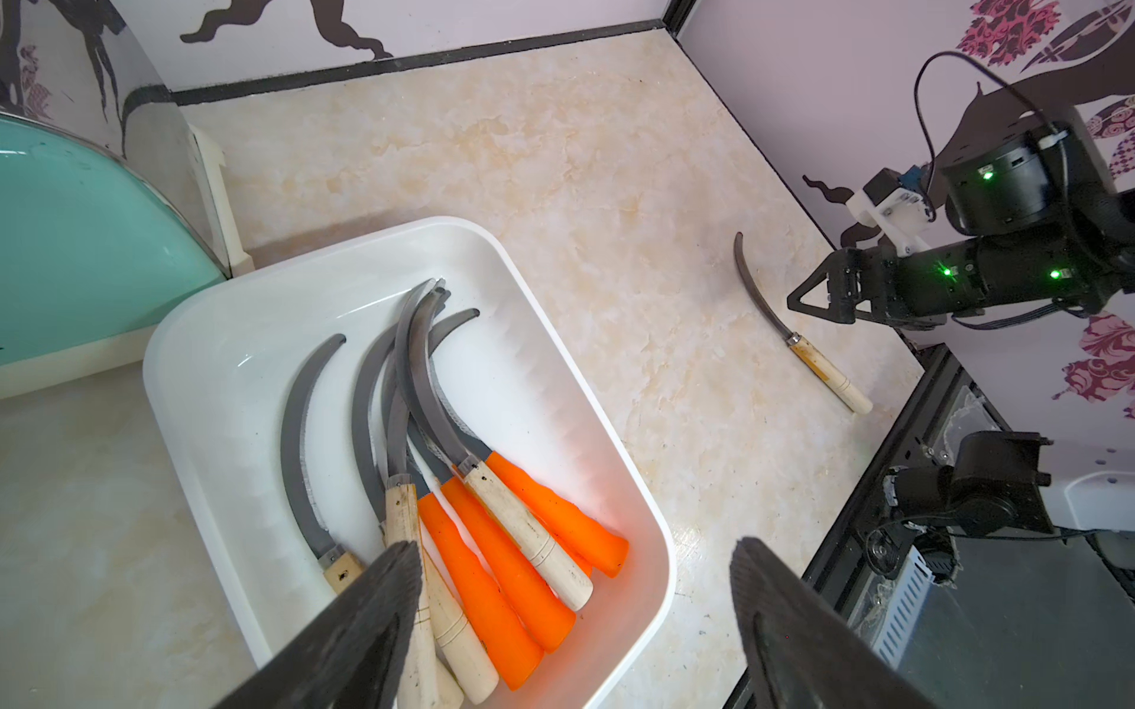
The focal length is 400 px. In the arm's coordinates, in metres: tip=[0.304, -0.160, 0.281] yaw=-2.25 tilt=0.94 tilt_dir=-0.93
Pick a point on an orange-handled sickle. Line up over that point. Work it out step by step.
Orange-handled sickle: at (514, 651)
Where the gripper would land: (468, 542)
Gap right in the picture: about 0.039 m
Gap up in the picture: about -0.067 m
Picture right, in the arm's axes = (cos(yaw), sin(yaw)) = (cos(-2.25), sin(-2.25)) = (-0.628, -0.778)
Picture up, in the arm's axes = (-sin(yaw), cos(yaw)) = (0.778, -0.628)
Move = gap right * picture right + gap up * picture up = 0.039 * (-0.628, -0.778) + (-0.067) * (0.778, -0.628) = (-0.077, 0.012) m
Target = tip + move = (0.304, -0.160) + (-0.077, 0.012) = (0.227, -0.148) m
Length of the move = sqrt((-0.077)^2 + 0.012^2) = 0.078 m
Lined up before moving (within 0.02 m)? 0.078 >= 0.02, so no
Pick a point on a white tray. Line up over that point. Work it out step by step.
White tray: at (230, 345)
Where the gripper would land: (468, 542)
Gap right in the picture: about -0.183 m
Gap up in the picture: about 0.121 m
Picture right, in the arm's axes = (cos(yaw), sin(yaw)) = (cos(-2.25), sin(-2.25)) = (-0.628, -0.778)
Picture up, in the arm's axes = (-sin(yaw), cos(yaw)) = (0.778, -0.628)
Move = gap right * picture right + gap up * picture up = -0.183 * (-0.628, -0.778) + 0.121 * (0.778, -0.628) = (0.209, 0.066) m
Target = tip + move = (0.304, -0.160) + (0.209, 0.066) = (0.513, -0.094) m
Length of the move = sqrt(0.209^2 + 0.066^2) = 0.219 m
Lined up before moving (within 0.02 m)? 0.219 >= 0.02, so no
